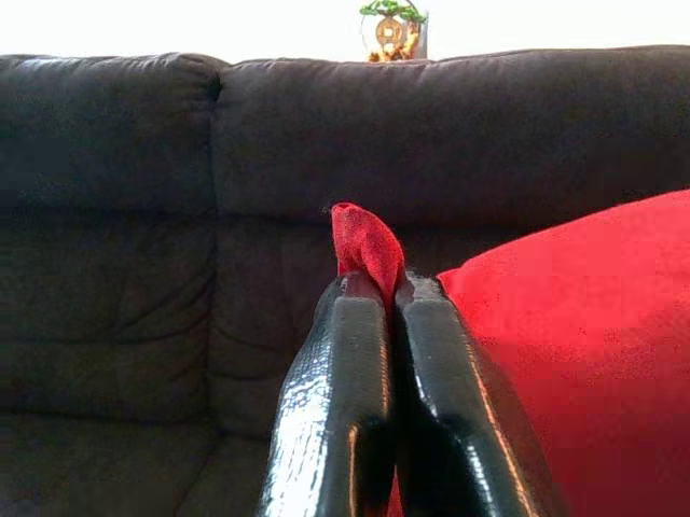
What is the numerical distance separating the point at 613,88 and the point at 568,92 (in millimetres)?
48

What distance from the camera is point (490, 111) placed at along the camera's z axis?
48.4cm

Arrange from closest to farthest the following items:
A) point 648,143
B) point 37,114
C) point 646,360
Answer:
point 646,360
point 648,143
point 37,114

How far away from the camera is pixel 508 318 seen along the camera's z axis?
0.116 m

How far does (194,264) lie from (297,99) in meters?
0.259

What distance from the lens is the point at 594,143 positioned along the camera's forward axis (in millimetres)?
477

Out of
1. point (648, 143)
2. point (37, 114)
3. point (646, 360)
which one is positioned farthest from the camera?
point (37, 114)

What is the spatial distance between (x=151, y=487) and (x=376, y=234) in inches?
23.30

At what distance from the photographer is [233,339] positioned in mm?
599

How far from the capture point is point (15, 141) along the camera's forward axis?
57.0 centimetres

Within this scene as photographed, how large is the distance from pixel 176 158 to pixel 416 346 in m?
0.570

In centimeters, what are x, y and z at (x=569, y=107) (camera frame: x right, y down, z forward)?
(24.1, -16.5, 47.5)

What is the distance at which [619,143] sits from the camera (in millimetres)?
476

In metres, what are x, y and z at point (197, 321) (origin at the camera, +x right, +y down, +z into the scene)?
(-0.210, 0.089, 0.607)

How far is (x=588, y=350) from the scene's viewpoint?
0.336 feet

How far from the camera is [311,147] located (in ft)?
1.726

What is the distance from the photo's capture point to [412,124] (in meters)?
0.498

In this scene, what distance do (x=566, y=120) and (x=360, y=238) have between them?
1.562 feet

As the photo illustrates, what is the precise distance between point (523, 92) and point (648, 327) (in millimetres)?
444

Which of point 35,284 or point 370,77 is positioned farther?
point 35,284

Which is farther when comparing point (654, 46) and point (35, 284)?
point (35, 284)

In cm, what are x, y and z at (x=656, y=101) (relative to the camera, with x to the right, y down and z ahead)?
(33.2, -16.9, 47.1)
